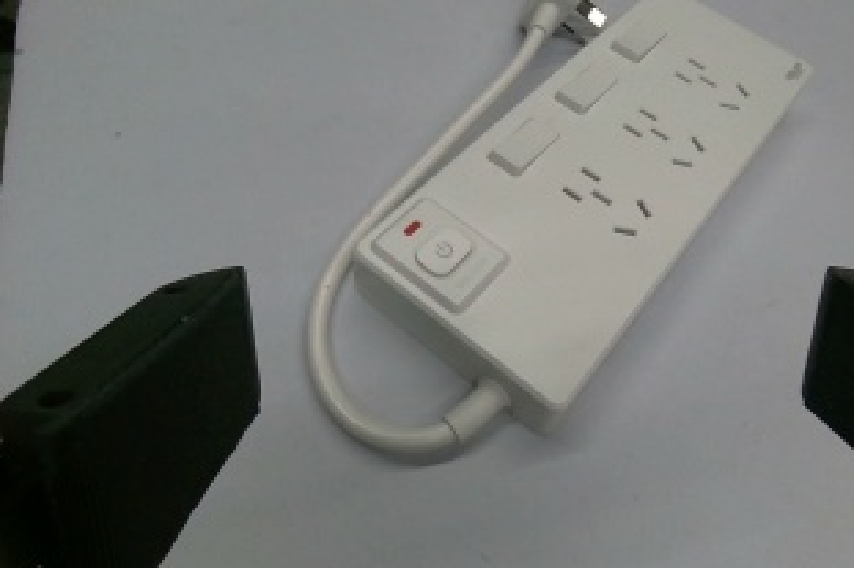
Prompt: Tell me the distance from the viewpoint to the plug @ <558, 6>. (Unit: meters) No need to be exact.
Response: 0.27 m

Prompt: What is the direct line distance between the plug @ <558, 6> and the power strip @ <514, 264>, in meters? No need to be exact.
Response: 0.14 m

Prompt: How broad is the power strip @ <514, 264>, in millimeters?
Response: 85 mm

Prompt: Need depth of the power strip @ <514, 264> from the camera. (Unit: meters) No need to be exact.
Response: 0.20 m

